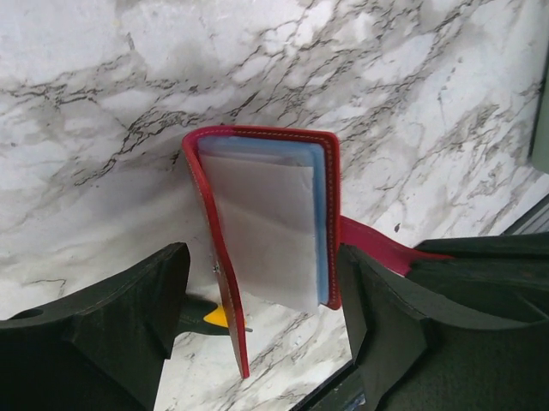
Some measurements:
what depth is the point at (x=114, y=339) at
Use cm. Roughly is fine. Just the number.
8
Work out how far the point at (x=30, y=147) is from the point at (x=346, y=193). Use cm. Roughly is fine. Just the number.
20
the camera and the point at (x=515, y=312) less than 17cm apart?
Yes
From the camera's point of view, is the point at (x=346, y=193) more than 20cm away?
Yes
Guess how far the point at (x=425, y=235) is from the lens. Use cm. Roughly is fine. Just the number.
36
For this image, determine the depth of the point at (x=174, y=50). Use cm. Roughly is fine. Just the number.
16
